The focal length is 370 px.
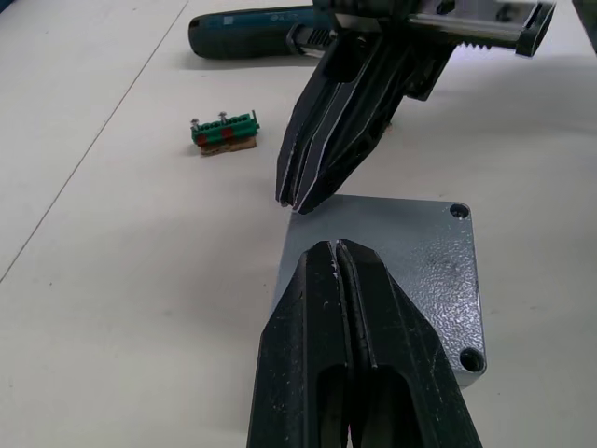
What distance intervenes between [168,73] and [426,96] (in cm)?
26.7

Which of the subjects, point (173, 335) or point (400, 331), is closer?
point (400, 331)

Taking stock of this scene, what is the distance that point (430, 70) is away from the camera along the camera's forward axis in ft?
0.469

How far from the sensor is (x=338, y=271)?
7.8 centimetres

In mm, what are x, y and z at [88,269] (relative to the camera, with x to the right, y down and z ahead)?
(-130, 30, 226)

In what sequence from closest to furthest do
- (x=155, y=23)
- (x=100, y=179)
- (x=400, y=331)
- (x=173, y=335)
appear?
(x=400, y=331)
(x=173, y=335)
(x=100, y=179)
(x=155, y=23)

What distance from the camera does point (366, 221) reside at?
152 millimetres

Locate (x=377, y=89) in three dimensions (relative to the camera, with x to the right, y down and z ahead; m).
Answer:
(0.029, -0.048, 0.135)

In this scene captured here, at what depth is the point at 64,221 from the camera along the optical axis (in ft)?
0.822

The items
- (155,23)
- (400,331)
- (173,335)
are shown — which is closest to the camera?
(400,331)

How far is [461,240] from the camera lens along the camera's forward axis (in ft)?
0.477

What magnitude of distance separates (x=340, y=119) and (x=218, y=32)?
23.6 centimetres

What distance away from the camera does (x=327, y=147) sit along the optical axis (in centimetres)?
13.3

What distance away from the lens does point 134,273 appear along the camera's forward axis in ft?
0.725

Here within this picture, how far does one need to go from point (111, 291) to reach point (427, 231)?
0.179 m

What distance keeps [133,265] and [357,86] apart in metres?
0.170

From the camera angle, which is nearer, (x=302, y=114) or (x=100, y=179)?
(x=302, y=114)

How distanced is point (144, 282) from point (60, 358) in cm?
5.7

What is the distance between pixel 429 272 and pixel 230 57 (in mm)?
276

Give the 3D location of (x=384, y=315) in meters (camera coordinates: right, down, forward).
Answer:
(0.015, 0.016, 0.064)

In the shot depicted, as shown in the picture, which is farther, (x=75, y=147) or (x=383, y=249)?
(x=75, y=147)

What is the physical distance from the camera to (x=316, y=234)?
0.150 metres

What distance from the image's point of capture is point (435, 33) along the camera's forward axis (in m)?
0.130
